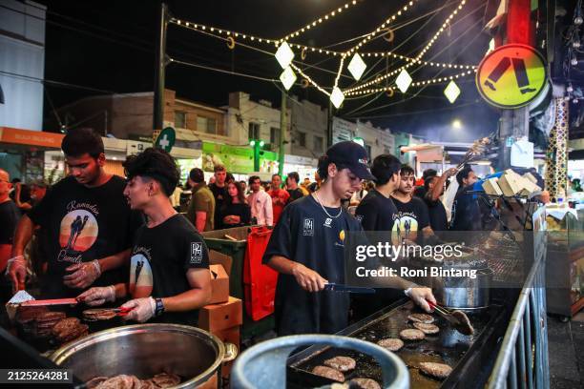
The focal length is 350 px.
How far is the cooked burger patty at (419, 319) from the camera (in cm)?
292.8
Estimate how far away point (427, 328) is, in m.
2.730
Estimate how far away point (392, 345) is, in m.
2.434
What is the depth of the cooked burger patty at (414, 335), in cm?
259.3
